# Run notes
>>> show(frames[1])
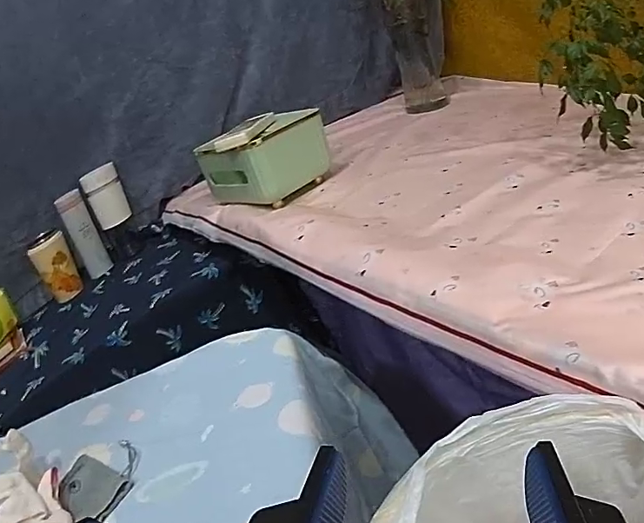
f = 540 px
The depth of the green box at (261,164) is 774 mm.
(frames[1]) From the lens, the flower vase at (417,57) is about 1096 mm away.
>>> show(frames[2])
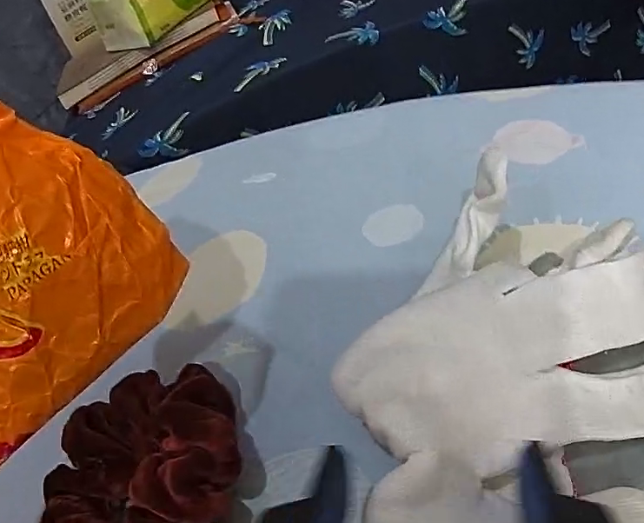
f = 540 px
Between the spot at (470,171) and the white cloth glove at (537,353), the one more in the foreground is the white cloth glove at (537,353).
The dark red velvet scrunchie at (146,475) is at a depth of 140 mm.
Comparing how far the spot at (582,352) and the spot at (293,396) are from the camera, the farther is the spot at (293,396).
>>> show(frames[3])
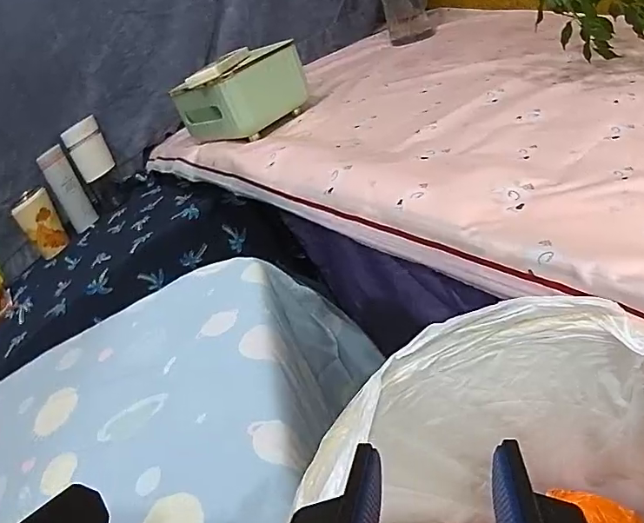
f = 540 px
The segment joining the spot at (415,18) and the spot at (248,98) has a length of 500 mm.
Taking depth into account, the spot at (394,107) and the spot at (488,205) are 341 mm apart.
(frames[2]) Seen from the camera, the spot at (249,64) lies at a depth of 471 mm.
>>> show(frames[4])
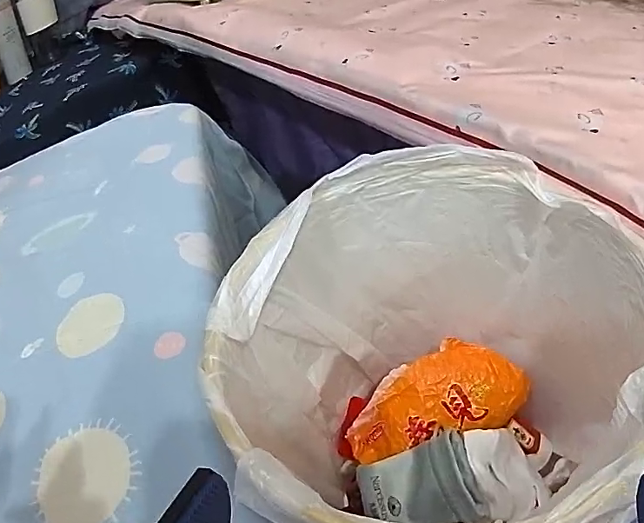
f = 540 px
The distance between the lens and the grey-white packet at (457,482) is 324 mm.
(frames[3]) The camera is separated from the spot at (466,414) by 321 mm.
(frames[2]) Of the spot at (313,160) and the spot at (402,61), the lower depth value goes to the spot at (313,160).
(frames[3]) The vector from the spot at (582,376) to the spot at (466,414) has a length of 77 mm.
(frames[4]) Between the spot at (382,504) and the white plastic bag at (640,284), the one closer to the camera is the white plastic bag at (640,284).
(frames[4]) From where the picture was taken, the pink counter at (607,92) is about 365 mm away.
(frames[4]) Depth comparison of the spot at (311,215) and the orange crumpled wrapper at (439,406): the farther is the orange crumpled wrapper at (439,406).
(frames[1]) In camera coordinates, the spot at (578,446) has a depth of 312 mm.
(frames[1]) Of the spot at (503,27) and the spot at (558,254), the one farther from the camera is the spot at (503,27).
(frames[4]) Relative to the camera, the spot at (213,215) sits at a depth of 400 mm.
